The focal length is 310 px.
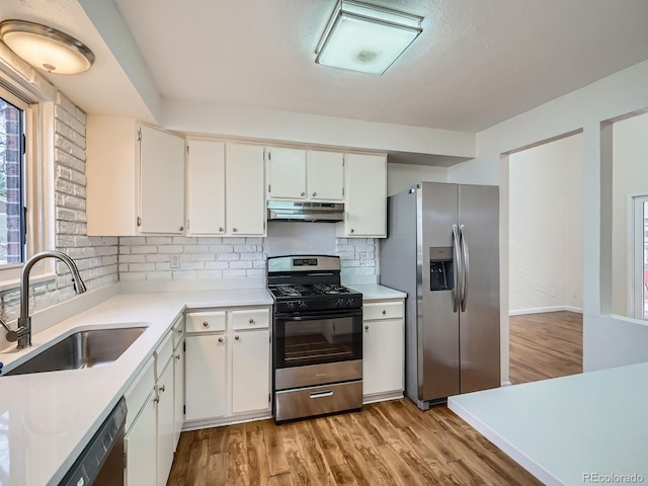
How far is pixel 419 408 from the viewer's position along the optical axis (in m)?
2.61

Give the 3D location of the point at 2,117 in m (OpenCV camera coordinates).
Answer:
(-1.54, -0.60, 1.47)

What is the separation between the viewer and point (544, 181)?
5762mm

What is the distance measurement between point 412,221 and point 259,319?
4.98ft

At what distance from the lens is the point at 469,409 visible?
0.94 metres

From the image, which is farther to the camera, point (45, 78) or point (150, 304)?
point (150, 304)

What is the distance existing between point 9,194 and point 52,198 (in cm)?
19

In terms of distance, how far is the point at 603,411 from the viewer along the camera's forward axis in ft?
2.94

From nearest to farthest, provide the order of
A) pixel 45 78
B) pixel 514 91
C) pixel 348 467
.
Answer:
pixel 45 78
pixel 348 467
pixel 514 91

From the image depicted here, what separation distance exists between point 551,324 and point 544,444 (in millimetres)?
5450

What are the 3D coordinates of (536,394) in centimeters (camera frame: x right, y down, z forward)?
(70, 50, 101)

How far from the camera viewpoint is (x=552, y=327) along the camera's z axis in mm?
4906

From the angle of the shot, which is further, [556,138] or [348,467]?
[556,138]

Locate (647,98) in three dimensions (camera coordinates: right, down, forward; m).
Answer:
(1.98, -0.88, 1.88)

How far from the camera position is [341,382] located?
2.49 m

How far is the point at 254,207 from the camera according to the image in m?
2.61

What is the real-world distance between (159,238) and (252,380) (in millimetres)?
1438

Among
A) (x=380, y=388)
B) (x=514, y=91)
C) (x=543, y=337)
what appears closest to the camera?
(x=514, y=91)

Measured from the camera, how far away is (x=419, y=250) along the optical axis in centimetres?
258

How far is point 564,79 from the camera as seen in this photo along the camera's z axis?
6.90 ft

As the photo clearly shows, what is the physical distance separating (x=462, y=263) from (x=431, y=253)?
28 centimetres

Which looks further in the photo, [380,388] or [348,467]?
[380,388]

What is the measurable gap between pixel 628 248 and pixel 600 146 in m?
3.68
